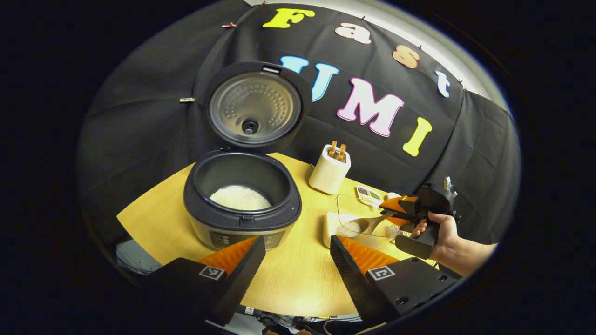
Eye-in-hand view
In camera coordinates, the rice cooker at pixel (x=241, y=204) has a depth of 32.8 cm.
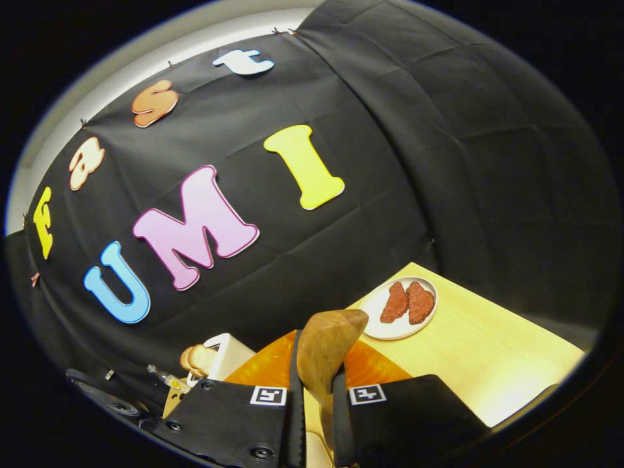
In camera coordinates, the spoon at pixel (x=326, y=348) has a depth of 8.5 cm.
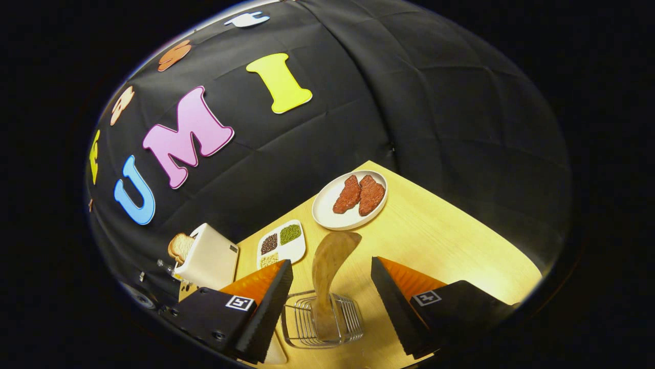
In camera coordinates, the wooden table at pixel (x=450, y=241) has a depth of 20.7 cm.
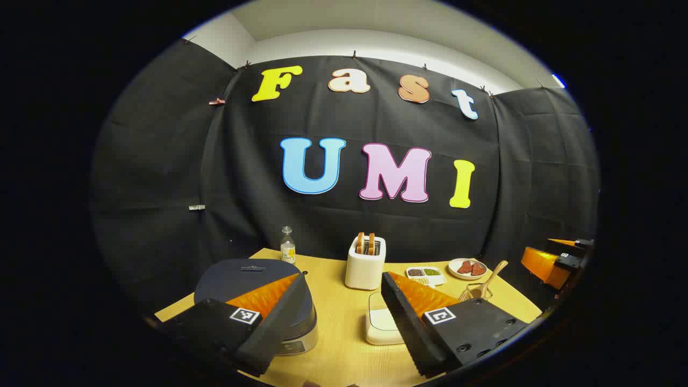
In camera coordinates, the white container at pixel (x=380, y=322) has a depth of 31.5 cm.
